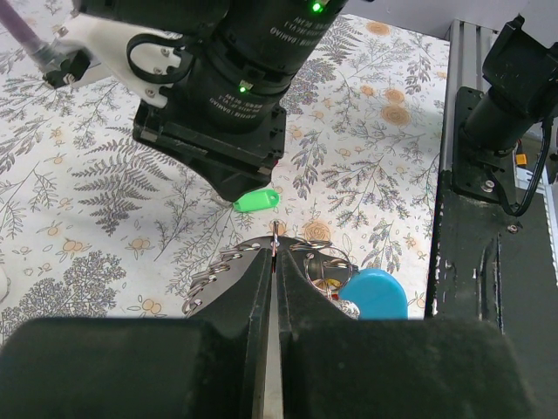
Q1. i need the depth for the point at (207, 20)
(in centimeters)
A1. about 15 centimeters

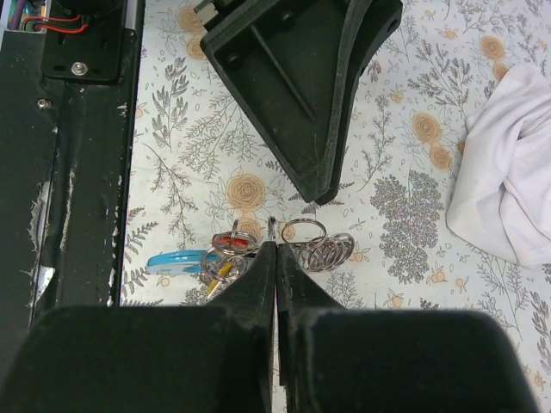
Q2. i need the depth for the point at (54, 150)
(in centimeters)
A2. about 31 centimeters

